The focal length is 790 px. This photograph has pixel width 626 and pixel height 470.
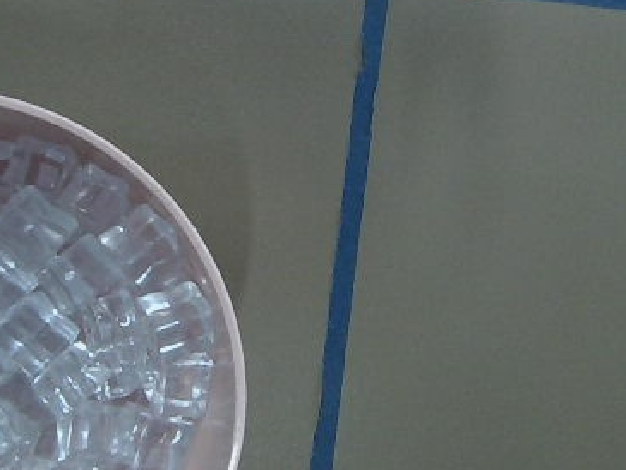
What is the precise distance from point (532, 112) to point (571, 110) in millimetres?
18

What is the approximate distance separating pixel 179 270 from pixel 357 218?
92mm

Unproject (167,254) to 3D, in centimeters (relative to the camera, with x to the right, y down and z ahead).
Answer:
(-5.6, 0.8, 30.3)

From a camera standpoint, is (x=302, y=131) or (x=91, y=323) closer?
(x=91, y=323)

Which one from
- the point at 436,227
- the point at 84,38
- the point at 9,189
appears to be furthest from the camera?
the point at 436,227

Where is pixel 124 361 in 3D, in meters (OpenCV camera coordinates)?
(-0.073, 0.049, 0.305)

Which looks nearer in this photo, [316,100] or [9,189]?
[9,189]

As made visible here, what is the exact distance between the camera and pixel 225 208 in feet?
1.159

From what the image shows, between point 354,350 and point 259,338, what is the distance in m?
0.043

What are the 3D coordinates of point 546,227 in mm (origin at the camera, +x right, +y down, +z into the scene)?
(105, -4, 368)

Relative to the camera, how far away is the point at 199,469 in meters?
0.301

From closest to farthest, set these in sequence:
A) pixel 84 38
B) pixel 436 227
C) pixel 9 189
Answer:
pixel 9 189, pixel 84 38, pixel 436 227

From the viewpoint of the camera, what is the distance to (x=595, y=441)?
38.1cm

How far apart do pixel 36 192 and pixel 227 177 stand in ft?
0.298

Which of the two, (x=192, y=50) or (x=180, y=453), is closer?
(x=180, y=453)

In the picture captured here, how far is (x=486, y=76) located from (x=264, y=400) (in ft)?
0.580

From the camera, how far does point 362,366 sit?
367 mm

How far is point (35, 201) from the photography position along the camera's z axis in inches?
11.39

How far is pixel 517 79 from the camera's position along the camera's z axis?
0.359 meters

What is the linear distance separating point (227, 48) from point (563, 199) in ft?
0.545

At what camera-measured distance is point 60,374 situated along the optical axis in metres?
0.300

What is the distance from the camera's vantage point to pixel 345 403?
36.8 centimetres

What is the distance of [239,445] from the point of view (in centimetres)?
26.8
